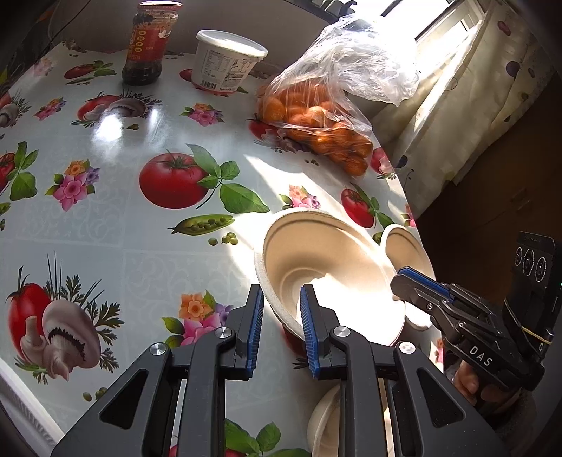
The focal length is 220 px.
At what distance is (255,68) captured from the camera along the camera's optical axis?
0.387 m

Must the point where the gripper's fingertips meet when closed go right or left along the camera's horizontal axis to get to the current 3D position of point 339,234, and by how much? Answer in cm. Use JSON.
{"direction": "right", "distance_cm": 5.5}

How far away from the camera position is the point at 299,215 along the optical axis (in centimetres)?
17.1

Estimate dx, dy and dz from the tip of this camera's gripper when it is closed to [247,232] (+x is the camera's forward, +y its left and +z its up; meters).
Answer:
(0.063, 0.028, 0.038)

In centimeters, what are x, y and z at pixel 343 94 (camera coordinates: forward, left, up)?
(27.7, -10.2, 22.4)

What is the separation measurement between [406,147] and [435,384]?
1.797 ft

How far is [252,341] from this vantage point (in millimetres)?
77

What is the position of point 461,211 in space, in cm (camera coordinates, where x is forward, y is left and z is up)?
(67.4, -77.5, 10.5)

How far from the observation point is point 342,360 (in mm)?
67

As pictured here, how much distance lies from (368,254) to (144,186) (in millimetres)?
213

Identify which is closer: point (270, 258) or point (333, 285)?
point (270, 258)

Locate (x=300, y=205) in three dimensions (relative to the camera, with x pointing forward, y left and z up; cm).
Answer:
(24.3, -2.4, 3.5)

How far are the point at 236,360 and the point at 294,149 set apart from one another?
0.924ft

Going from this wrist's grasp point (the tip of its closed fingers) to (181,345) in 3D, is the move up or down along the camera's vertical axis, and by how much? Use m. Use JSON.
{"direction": "down", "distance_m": 0.041}

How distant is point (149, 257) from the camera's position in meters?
0.141

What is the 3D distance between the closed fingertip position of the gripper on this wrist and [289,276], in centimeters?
4.6

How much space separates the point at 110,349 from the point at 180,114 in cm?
25.9

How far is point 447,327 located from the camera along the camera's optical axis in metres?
0.103

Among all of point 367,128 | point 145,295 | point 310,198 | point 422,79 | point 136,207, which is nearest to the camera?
point 145,295

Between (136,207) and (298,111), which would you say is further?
(298,111)

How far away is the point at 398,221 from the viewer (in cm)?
34.0

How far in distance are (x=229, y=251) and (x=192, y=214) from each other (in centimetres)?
4.6

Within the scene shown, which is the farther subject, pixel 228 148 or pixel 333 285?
pixel 228 148

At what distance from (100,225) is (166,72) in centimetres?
30.0

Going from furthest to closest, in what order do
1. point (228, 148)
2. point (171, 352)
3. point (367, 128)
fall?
point (367, 128) > point (228, 148) > point (171, 352)

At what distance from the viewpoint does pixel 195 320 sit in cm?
13.8

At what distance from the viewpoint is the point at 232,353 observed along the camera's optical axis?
7.2cm
